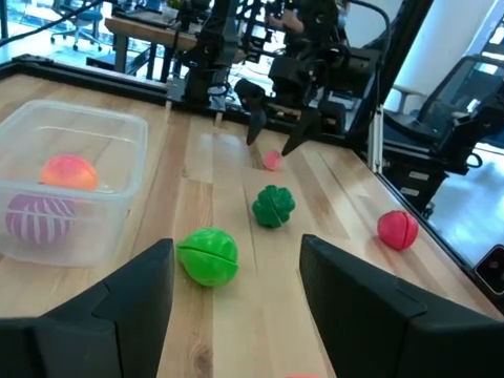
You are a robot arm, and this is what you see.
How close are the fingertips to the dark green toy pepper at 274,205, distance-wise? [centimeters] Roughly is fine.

The Euclidean distance from the gripper fingertips to the dark green toy pepper at 274,205 is 29 cm.

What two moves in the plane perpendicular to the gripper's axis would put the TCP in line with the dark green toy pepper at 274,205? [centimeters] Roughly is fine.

The alignment correction needed for the dark green toy pepper at 274,205 in the end effector's frame is 7 cm right and 9 cm down.

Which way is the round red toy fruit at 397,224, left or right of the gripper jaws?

In the photo, the round red toy fruit at 397,224 is found to the right of the gripper.

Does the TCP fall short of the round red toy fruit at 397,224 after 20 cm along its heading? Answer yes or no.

Yes

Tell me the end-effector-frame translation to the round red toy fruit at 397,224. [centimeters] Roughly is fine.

The TCP reaches the round red toy fruit at 397,224 after a tool-frame translation of 23 cm right, 13 cm down and 29 cm forward.

